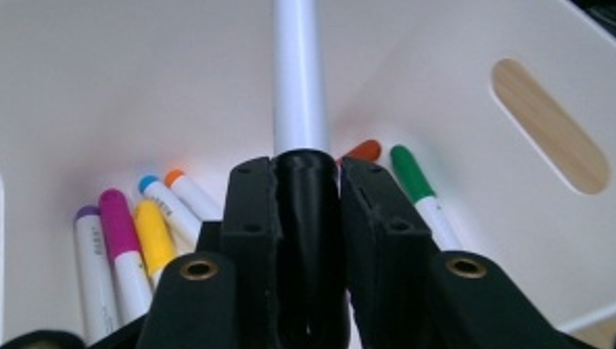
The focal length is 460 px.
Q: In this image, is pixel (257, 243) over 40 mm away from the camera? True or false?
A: True
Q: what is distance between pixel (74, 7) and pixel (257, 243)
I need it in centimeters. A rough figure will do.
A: 16 cm
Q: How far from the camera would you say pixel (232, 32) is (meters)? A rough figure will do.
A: 0.22 m
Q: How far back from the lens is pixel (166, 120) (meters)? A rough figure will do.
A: 0.25 m
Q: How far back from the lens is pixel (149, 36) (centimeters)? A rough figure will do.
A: 21 cm
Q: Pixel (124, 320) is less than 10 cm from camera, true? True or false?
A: False
